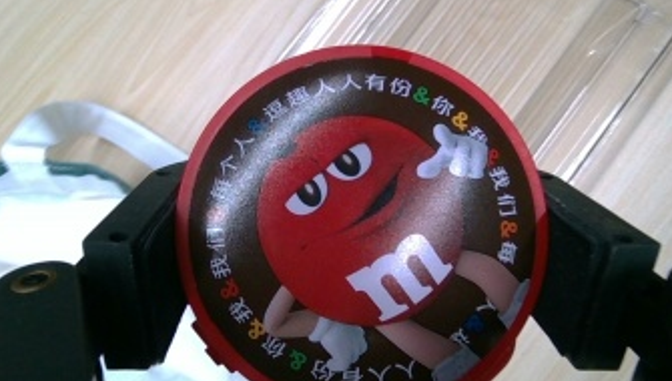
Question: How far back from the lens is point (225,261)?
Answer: Around 0.069 m.

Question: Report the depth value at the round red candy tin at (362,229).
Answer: Around 0.068 m.

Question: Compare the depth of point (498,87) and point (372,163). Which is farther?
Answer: Point (498,87).

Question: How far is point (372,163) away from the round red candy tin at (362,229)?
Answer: Around 0.010 m.

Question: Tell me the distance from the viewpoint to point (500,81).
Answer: Around 0.306 m.

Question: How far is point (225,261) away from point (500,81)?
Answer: Around 0.285 m.

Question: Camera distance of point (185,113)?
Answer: Around 0.317 m.

